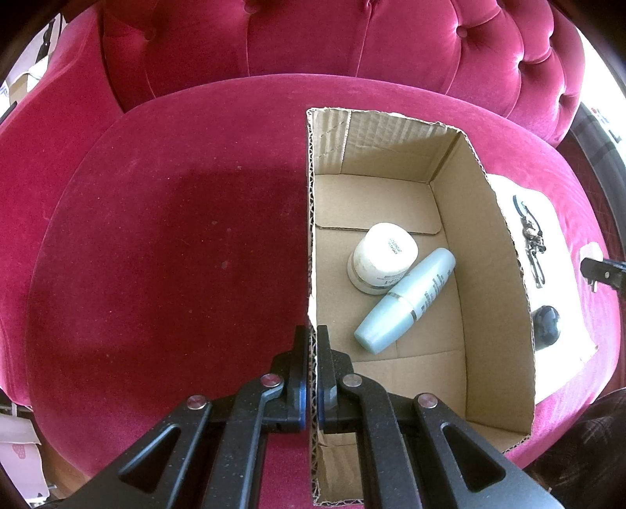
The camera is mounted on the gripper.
Q1. Length of the straight line joining the white jar located at [385, 251] and the surface at [291, 189]? No need to be exact.
A1. about 10cm

Q2. Compute the norm of the vector from the surface at [132, 406] to the open cardboard box located at [488, 274]. No need to be exact.
A2. about 26cm

Q3. ok so the pale blue bottle located at [406, 302] and the surface at [291, 189], which one is further away from the camera in this shot
A3. the surface at [291, 189]

